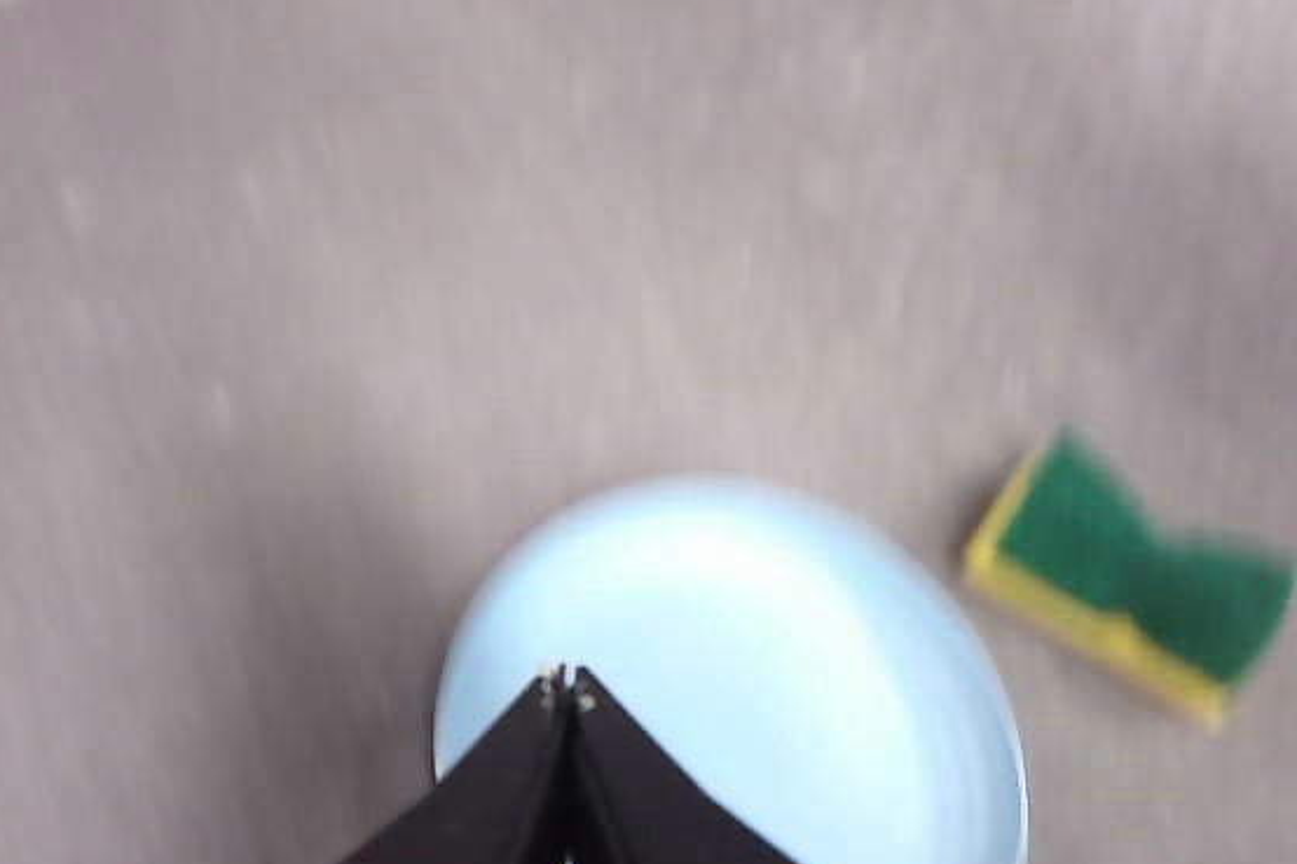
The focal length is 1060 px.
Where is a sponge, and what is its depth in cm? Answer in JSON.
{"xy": [1174, 614], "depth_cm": 41.1}
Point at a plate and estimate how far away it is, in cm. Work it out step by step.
Pixel: (811, 675)
Opposite edges: (481, 591), (1022, 759)
Size in pixels = sqrt((1022 - 481)**2 + (759 - 591)**2) = 566 px
True size ~ 20.8 cm
Distance from the camera = focal length * true size / size in pixels = 1060 * 20.8 / 566 = 39.0 cm
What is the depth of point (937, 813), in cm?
38.2
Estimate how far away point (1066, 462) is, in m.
0.439
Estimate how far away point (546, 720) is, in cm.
11.3
